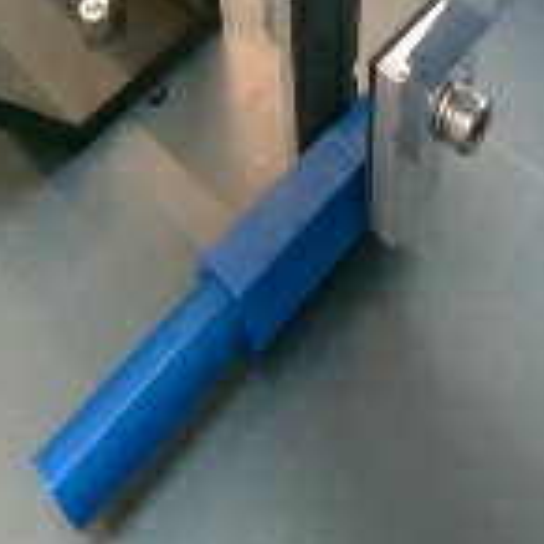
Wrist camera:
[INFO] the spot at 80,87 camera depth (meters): 0.181
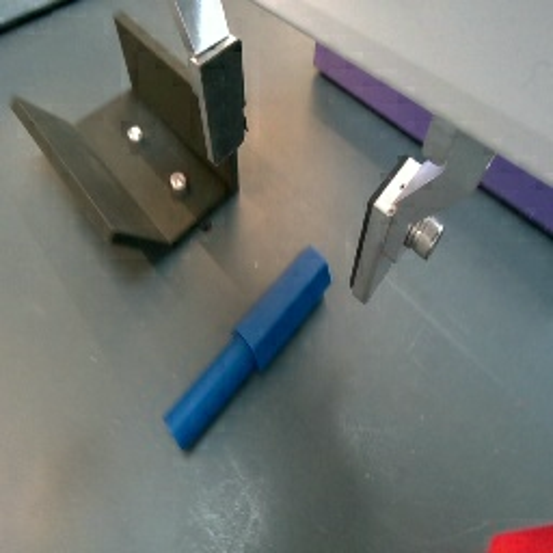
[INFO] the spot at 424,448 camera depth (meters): 0.160
